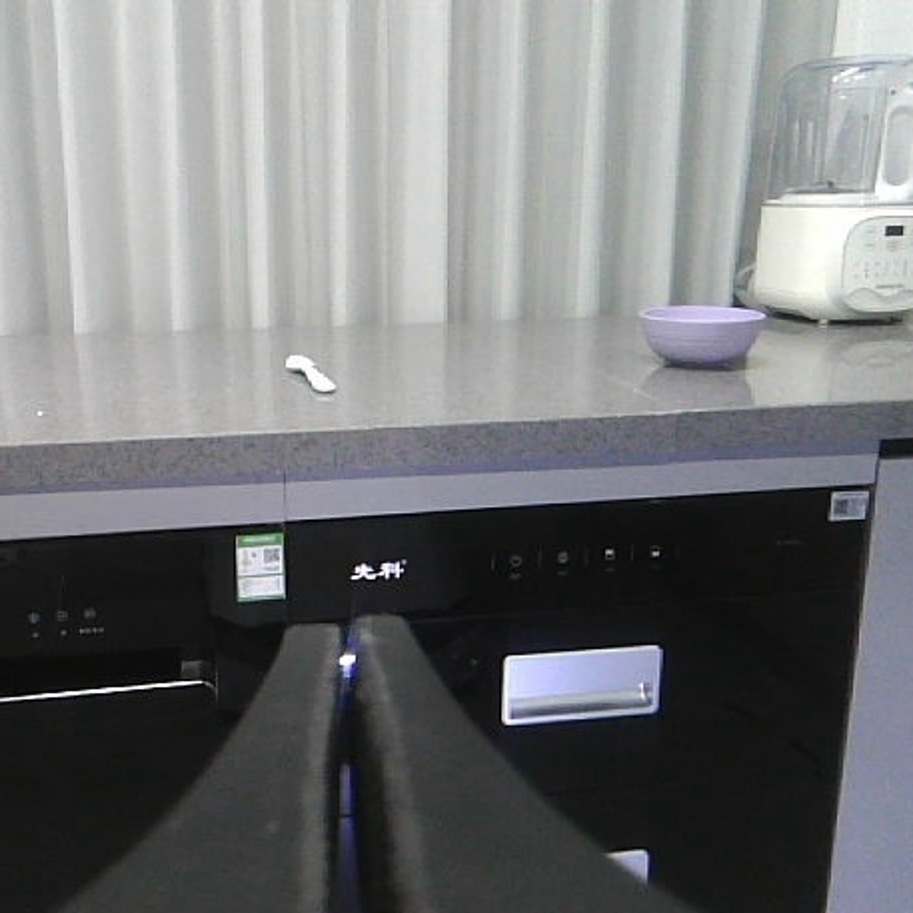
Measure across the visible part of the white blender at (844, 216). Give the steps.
Physical span: about 36.0 cm
Endpoints: (844, 58), (844, 318)
Apparent span = 318 - 58 = 260 px
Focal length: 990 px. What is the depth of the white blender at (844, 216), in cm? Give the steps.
Distance = focal length * physical span / apparent span = 990 * 36.0 / 260 = 137.1 cm
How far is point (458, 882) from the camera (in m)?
0.07
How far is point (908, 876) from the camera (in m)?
1.11
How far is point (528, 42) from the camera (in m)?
1.45
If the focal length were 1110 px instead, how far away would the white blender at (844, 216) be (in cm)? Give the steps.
Distance = focal length * physical span / apparent span = 1110 * 36.0 / 260 = 153.7 cm
